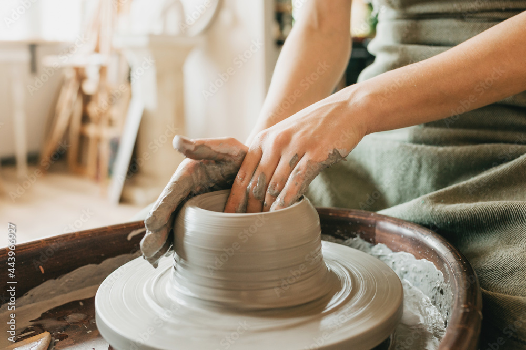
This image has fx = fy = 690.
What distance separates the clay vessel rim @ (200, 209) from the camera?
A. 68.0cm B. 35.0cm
A. 68.0cm

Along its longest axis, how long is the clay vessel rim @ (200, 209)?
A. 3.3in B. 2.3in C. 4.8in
C. 4.8in

